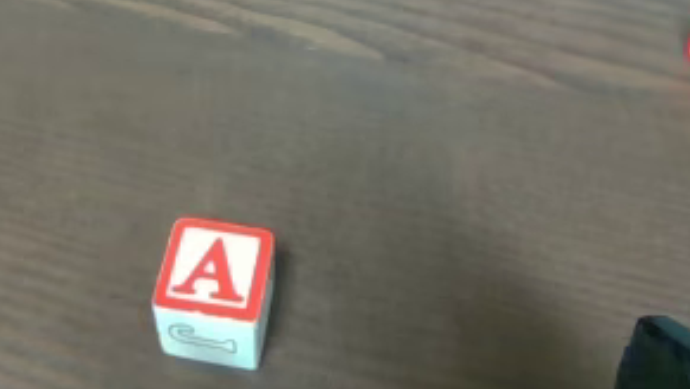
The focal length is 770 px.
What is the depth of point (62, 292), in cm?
24.8
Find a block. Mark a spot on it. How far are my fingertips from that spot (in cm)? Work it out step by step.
Where the fingertips would meet: at (248, 355), depth ≈ 9.5 cm
Block: at (212, 304), depth ≈ 21.2 cm
Ahead = object depth − fingertip depth = 21.2 − 9.5 = 11.7 cm
Right of the fingertips ≈ -1.1 cm
Down from the fingertips ≈ 2.7 cm
Distance = √(ahead² + right² + down²) = √(11.7² + (-1.1)² + 2.7²) = 12.1 cm
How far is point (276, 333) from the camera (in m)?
0.238
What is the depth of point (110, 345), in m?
0.236
